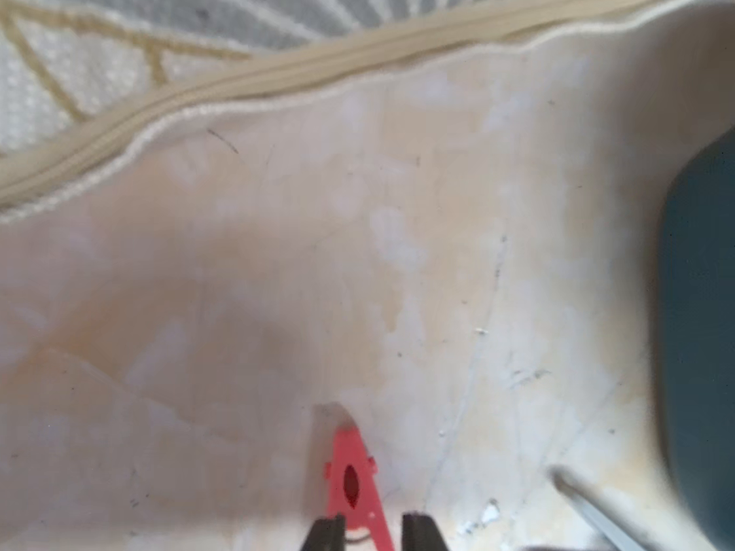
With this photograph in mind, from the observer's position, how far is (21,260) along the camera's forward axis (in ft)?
0.487

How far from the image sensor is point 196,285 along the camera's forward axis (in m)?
0.151

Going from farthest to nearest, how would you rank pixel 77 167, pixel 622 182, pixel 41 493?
pixel 622 182, pixel 41 493, pixel 77 167

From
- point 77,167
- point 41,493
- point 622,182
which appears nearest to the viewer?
point 77,167

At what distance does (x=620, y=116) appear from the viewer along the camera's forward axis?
0.174 meters

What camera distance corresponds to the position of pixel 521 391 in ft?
0.502

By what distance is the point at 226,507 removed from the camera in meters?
0.140

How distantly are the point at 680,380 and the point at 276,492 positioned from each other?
13.5cm

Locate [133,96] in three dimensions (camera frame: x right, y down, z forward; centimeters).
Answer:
(-3.7, -2.6, 7.0)

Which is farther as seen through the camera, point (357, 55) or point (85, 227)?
point (85, 227)

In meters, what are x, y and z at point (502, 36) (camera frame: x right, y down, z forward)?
(0.026, -0.042, 0.085)

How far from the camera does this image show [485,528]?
5.69 inches

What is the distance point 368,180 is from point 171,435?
4.16 inches

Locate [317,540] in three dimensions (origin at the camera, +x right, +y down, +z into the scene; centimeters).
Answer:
(-0.9, 4.7, 8.2)

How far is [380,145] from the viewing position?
165 mm

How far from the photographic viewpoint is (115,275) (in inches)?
5.90

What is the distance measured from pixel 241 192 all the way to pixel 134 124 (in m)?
0.084

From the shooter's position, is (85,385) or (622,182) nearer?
(85,385)

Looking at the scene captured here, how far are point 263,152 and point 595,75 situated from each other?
132mm

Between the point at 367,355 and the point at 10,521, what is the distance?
122mm

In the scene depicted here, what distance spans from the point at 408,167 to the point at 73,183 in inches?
4.38

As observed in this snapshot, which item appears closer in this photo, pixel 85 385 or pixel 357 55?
pixel 357 55

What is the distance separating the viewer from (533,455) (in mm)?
150
